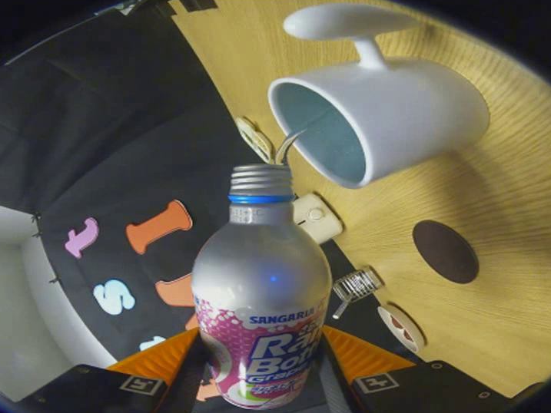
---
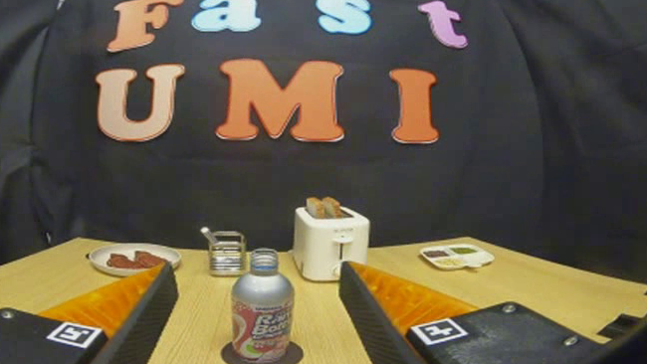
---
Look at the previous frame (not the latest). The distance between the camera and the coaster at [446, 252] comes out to 23.2 cm.
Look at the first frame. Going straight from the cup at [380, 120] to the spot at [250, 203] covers 7.1 cm.
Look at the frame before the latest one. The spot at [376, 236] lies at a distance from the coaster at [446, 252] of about 17.0 cm.
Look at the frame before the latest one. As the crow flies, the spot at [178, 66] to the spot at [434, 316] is 97.2 cm.
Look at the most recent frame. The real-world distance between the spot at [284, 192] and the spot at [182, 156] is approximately 33.0 cm.
